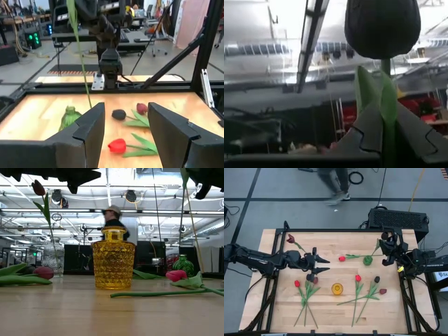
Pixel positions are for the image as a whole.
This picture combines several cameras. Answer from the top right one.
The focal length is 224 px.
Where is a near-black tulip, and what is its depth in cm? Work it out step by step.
Location: (381, 6)
Opposite edges: (346, 7), (418, 7)
Size in pixels = 418 − 346 = 72 px
True size ≈ 3.1 cm
Distance from the camera = focal length × true size ÷ size in pixels = 224 × 3.1 ÷ 72 = 9.6 cm
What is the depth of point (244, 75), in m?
4.778
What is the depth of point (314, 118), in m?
4.664
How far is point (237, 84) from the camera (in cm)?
484.1
